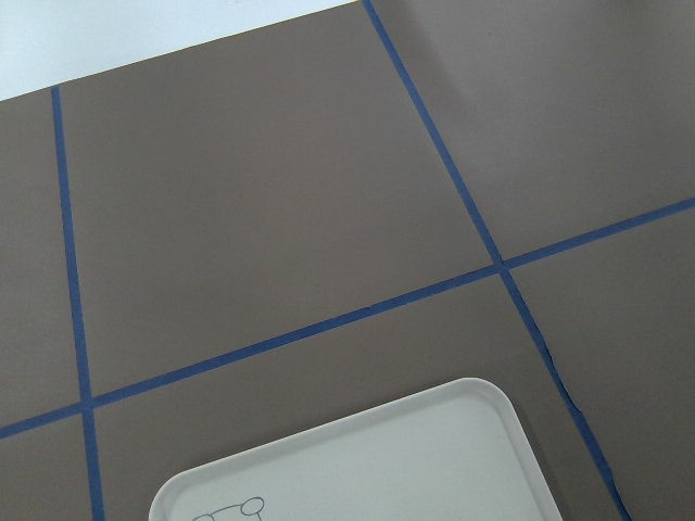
[request] Find the depth of the point at (619, 304).
[reply] In camera coordinates, the point at (619, 304) has a depth of 46.2 cm.
[request] Does the camera see the point at (250, 434) at a greater distance than the point at (202, 36)?
[reply] No
[request] Is it the point at (279, 255) or the point at (243, 49) that's farther from the camera?
[reply] Measured from the camera, the farther of the point at (279, 255) and the point at (243, 49) is the point at (243, 49).
[request] How far into the scene is the point at (602, 382), counting from the camera?
[reply] The camera sees the point at (602, 382) at a depth of 43.4 cm.
[request] How far are the point at (279, 255) and the point at (243, 49) from each other?
[reply] The distance separating the point at (279, 255) and the point at (243, 49) is roughly 28.7 cm.
[request] Depth reading at the point at (363, 101)?
[reply] From the lens, the point at (363, 101) is about 57.6 cm away.
[request] What distance separates the point at (202, 36) from the point at (250, 434)?
[reply] The point at (202, 36) and the point at (250, 434) sit about 48.8 cm from each other.
